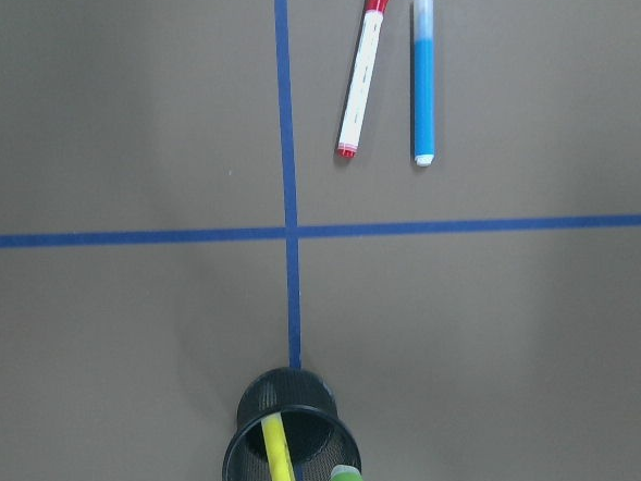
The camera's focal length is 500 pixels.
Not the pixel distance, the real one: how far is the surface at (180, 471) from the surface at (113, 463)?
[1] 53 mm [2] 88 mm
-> [1]
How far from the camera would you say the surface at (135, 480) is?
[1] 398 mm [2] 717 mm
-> [1]
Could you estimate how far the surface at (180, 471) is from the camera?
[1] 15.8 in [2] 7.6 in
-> [1]
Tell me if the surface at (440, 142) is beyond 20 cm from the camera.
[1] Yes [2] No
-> [1]
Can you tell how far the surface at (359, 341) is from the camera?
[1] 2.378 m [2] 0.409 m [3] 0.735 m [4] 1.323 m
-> [2]
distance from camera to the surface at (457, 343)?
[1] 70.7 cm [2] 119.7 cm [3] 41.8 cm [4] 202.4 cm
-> [3]
